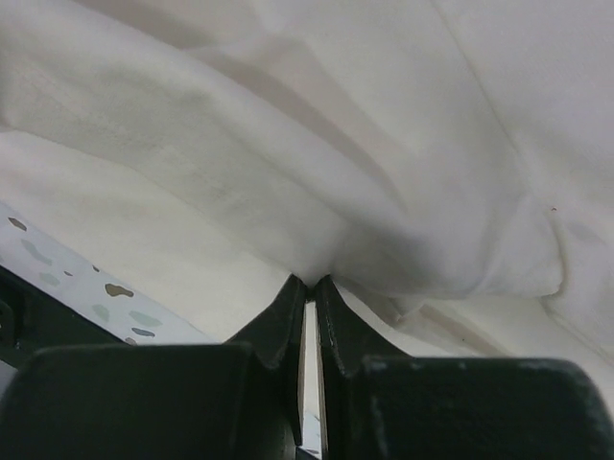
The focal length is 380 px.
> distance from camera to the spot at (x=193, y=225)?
153 mm
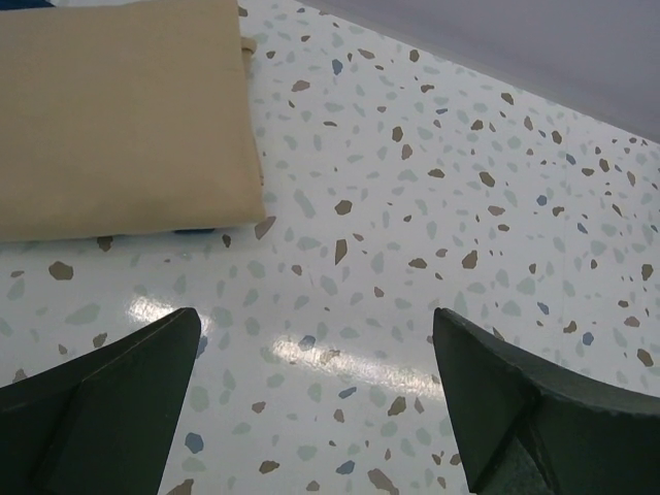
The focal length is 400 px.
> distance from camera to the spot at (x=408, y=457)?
334 mm
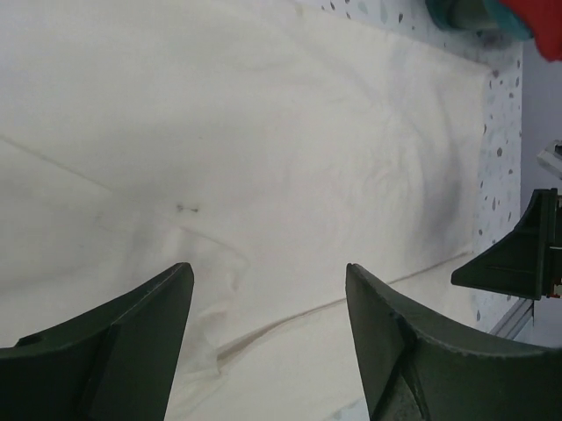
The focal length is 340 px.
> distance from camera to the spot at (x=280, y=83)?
260 mm
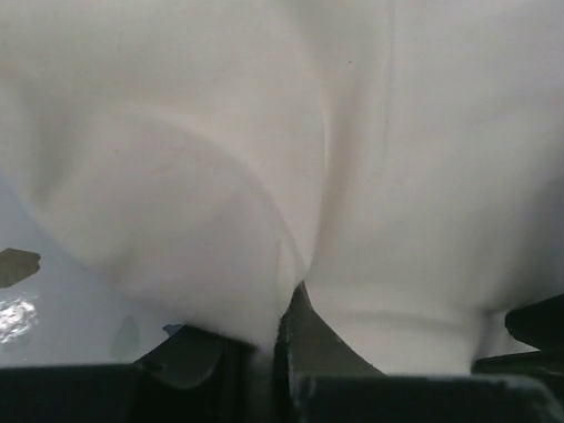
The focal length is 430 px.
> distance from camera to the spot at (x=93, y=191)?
127 mm
